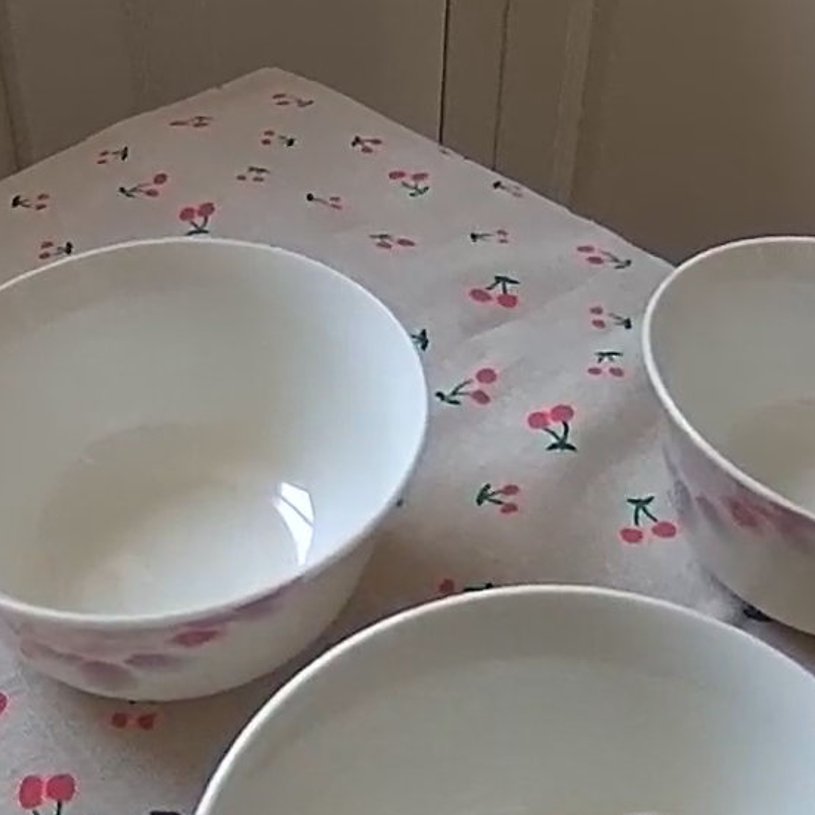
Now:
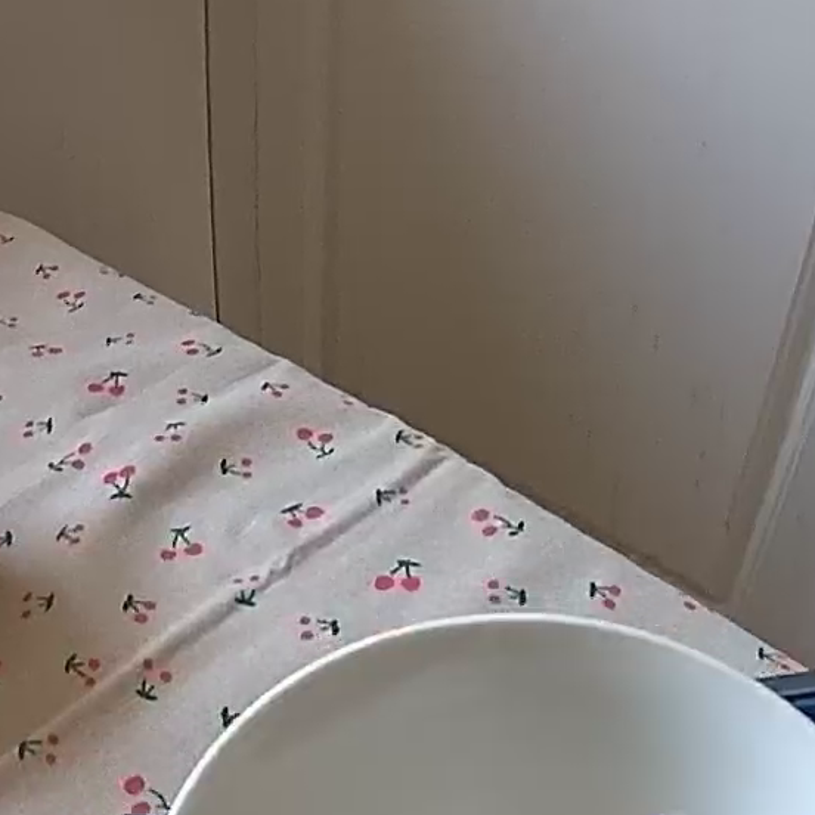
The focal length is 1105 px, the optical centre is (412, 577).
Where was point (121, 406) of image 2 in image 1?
[522, 323]
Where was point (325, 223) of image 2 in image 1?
[580, 134]
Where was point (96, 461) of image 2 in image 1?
[508, 394]
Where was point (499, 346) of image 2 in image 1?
hidden
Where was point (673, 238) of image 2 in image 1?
out of view
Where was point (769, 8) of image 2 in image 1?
out of view
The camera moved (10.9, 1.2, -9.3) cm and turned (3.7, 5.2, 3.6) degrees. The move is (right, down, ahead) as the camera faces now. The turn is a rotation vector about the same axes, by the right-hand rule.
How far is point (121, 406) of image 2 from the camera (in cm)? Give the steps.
Match in image 1: (522, 323)
Lens distortion: too large to triangulate
Estimated depth ≈ 40.7 cm
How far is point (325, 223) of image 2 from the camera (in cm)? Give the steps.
Match in image 1: (580, 134)
Lens distortion: too large to triangulate
Estimated depth ≈ 90.7 cm
